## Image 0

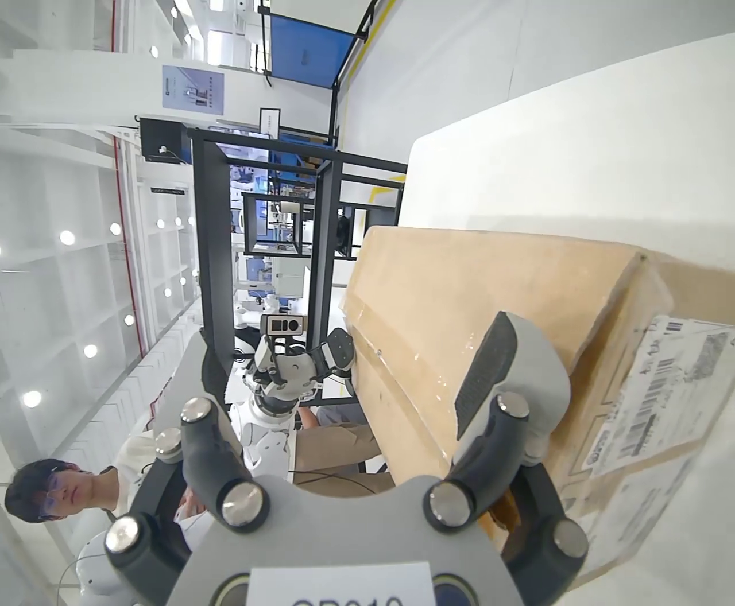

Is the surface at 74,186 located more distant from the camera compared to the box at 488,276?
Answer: yes
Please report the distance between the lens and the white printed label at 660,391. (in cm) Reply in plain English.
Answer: I'd say 11.6 centimetres.
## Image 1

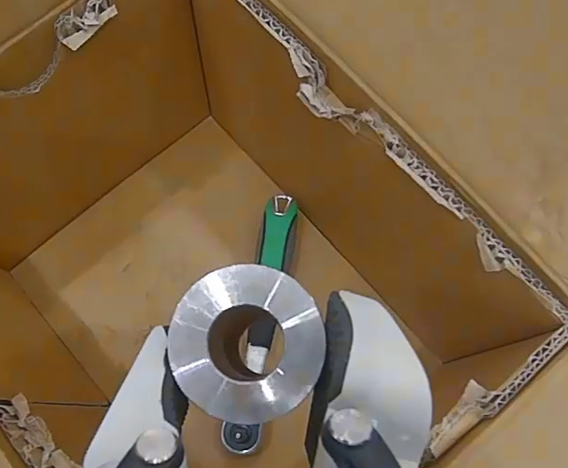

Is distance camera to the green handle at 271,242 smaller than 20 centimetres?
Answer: no
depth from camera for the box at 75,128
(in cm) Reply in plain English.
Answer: Close to 32.0 centimetres.
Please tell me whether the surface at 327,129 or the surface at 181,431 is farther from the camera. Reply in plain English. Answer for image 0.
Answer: the surface at 327,129
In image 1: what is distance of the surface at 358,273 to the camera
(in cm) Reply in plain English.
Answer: Roughly 36.1 centimetres from the viewpoint.
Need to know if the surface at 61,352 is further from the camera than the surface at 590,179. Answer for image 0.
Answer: yes
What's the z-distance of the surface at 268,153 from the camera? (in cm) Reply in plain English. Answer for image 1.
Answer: Maybe 35.8 centimetres.
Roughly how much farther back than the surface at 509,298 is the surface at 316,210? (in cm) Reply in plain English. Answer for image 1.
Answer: The surface at 316,210 sits 12.9 centimetres further back.
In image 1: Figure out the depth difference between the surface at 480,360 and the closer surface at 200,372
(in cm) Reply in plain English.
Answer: About 15.8 centimetres.
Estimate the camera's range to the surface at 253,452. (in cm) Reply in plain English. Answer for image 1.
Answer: 31.5 centimetres.
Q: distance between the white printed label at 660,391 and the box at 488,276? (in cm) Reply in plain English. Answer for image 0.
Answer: I get 8.9 centimetres.
